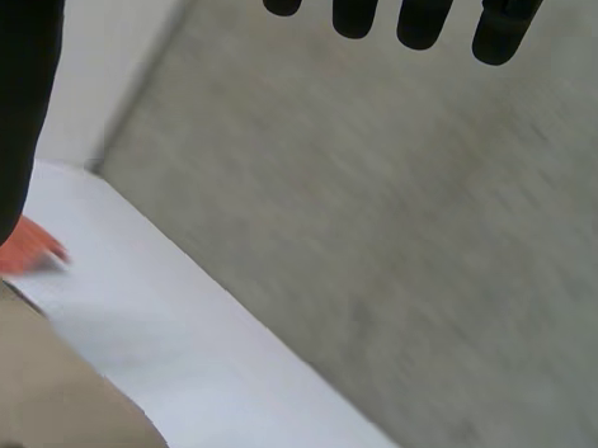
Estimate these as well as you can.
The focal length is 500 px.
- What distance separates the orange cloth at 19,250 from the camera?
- Close to 0.476 meters.
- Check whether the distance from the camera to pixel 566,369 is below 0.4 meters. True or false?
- false
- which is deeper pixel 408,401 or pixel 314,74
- That would be pixel 314,74.
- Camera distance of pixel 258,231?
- It's about 0.785 meters away.
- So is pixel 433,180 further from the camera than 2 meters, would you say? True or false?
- false
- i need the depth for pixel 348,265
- The camera is 0.715 meters from pixel 348,265.
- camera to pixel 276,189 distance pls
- Depth: 0.780 meters.
